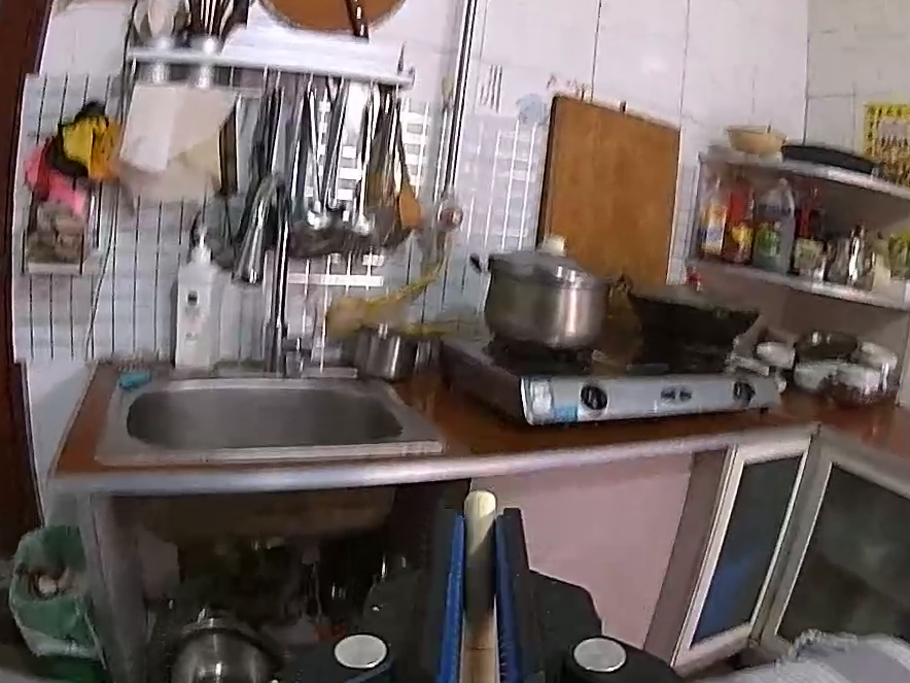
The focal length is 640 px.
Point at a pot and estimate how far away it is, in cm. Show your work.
Position in the image: (543, 297)
Opposite edges: (488, 288), (607, 297)
Span in the image = sqrt((607 - 488)^2 + (297 - 288)^2) = 119 px
Physical span ≈ 22.7 cm
Distance = focal length * physical span / span in the image = 640 * 22.7 / 119 = 122.1 cm
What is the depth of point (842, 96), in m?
1.764
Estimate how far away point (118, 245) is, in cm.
113.1
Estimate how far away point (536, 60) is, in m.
1.431
